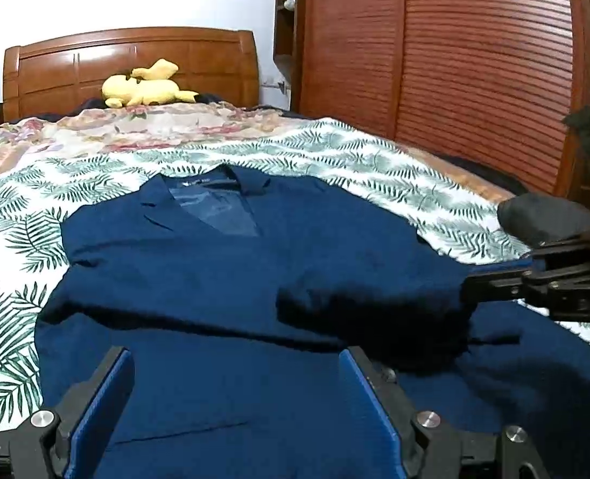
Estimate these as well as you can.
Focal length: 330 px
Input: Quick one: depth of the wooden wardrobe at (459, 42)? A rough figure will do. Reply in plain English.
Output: Close to 81 centimeters.
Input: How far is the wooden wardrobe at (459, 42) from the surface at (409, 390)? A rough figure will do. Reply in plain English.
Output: I'd say 103 centimeters.
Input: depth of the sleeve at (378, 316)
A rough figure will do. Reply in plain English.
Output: Its depth is about 22 centimeters.
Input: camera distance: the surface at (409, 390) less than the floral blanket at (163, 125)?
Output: Yes.
